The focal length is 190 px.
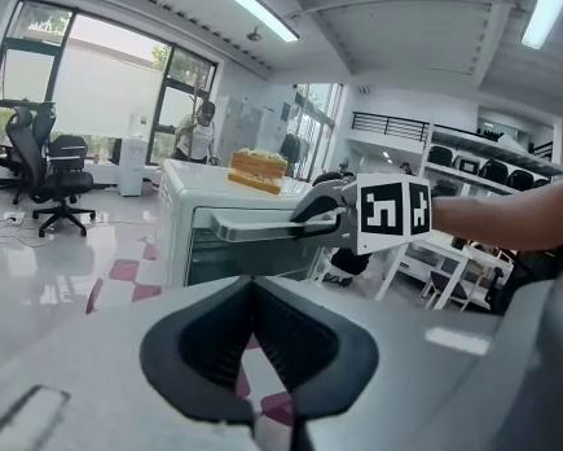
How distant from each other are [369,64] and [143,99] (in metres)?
3.614

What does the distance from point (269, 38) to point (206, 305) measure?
348.4 cm

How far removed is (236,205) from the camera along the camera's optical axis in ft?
0.939

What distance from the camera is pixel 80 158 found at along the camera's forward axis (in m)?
1.199

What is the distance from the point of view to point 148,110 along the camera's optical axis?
199.9 centimetres

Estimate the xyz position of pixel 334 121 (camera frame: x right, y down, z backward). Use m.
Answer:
(1.576, -2.830, -4.955)

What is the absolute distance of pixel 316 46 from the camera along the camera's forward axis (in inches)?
84.78

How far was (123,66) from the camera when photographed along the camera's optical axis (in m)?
1.600

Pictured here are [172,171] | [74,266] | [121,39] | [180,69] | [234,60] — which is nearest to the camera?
[172,171]

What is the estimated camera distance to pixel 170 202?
0.281m

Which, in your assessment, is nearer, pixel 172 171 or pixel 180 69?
pixel 172 171

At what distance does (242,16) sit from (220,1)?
1.227ft

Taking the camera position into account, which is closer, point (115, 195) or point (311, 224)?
point (311, 224)

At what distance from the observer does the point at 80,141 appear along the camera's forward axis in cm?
127.0

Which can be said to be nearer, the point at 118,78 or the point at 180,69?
the point at 118,78

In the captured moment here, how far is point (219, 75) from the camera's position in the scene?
2628mm

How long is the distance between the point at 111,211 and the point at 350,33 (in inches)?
146.12

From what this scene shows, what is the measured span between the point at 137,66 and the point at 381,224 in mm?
3470

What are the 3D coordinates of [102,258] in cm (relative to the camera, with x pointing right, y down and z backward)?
(-135.8, 33.7, -117.9)

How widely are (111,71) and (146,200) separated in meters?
1.973

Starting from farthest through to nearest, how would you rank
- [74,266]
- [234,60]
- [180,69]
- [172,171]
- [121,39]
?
[234,60]
[180,69]
[121,39]
[74,266]
[172,171]

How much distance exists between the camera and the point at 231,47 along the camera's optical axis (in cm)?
239.8

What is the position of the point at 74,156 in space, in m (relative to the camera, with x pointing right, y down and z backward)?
(-1.894, -0.535, -1.121)
